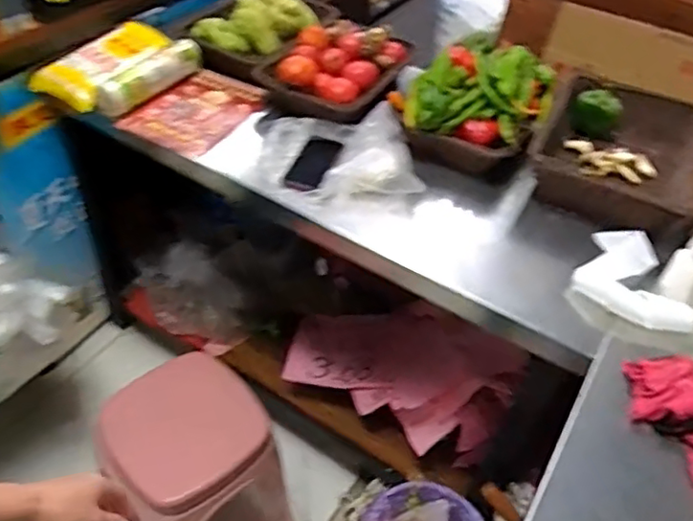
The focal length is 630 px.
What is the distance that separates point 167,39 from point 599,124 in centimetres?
98.2

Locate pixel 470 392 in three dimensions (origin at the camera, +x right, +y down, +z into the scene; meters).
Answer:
(0.266, 0.283, 1.363)

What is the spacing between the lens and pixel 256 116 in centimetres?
129.6

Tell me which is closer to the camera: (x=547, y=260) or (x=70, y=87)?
(x=547, y=260)

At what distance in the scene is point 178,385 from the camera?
1455 mm

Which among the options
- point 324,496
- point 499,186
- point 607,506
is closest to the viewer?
point 607,506

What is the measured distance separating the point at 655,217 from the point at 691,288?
158 mm

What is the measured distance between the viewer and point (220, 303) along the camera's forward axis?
5.558 ft

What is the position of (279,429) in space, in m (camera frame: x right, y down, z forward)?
(-0.177, 0.448, 1.659)

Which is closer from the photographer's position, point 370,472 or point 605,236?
point 605,236

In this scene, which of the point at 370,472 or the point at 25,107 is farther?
the point at 370,472

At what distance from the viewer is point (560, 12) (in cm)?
236.4

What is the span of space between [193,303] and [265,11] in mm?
780

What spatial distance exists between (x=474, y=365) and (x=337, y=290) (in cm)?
40.5

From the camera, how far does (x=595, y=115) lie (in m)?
1.302

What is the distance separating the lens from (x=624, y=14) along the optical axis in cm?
239.8

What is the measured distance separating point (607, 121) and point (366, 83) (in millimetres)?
499

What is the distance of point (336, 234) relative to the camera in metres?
1.123

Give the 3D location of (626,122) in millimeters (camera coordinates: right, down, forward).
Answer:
(603, -299, 1376)

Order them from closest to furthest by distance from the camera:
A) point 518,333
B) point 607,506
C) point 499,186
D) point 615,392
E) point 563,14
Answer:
1. point 607,506
2. point 615,392
3. point 518,333
4. point 499,186
5. point 563,14

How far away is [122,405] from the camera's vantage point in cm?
144.7

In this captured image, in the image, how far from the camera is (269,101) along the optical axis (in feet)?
4.383

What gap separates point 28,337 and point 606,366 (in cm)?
109.6
